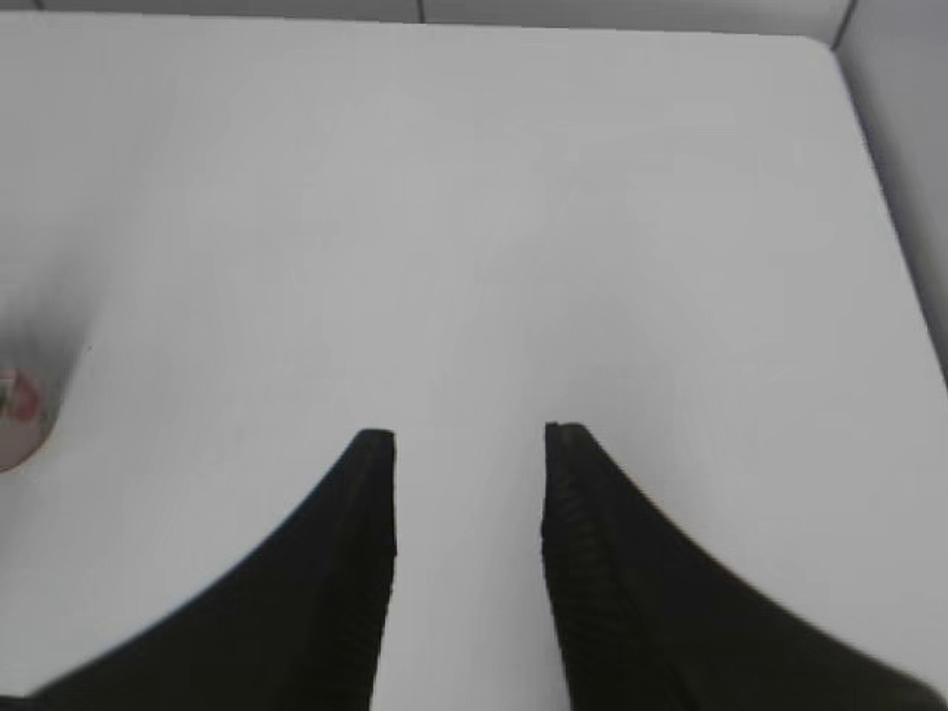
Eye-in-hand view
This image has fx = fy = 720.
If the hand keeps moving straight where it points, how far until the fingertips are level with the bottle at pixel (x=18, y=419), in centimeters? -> 27.9 cm
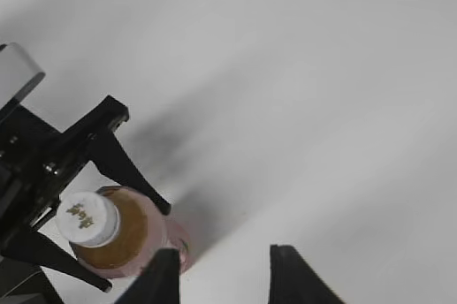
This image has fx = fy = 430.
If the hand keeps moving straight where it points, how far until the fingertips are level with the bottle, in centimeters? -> 13.9 cm
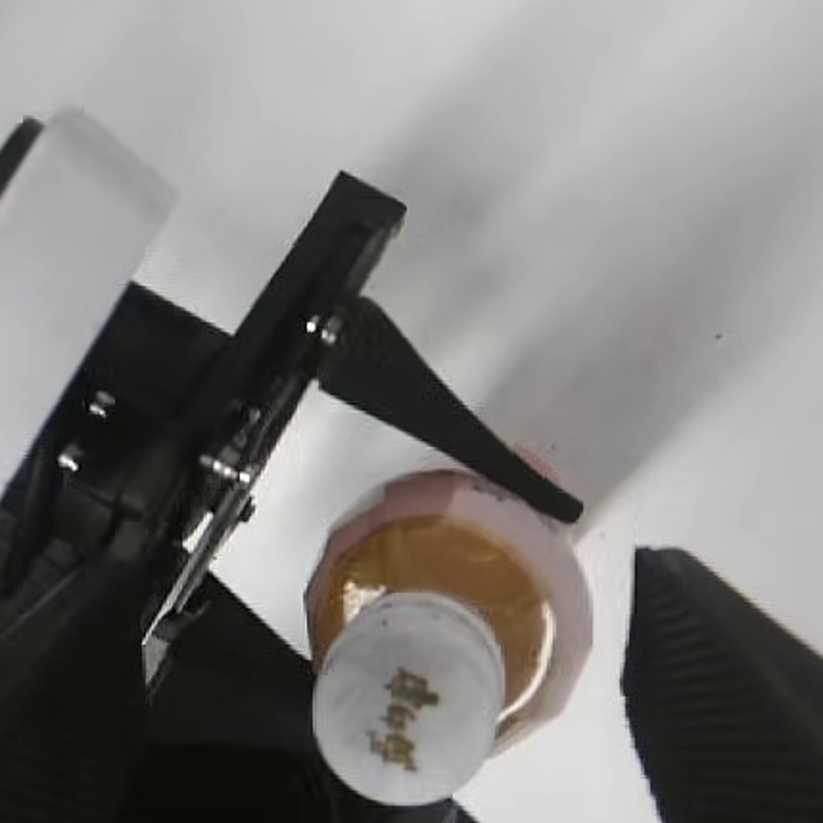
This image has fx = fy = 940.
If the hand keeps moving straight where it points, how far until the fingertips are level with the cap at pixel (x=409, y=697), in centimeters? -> 1.6 cm
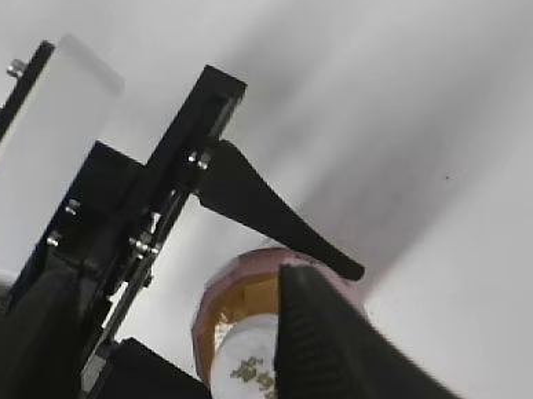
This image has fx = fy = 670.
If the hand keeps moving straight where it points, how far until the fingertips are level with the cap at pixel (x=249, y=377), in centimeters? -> 3.9 cm
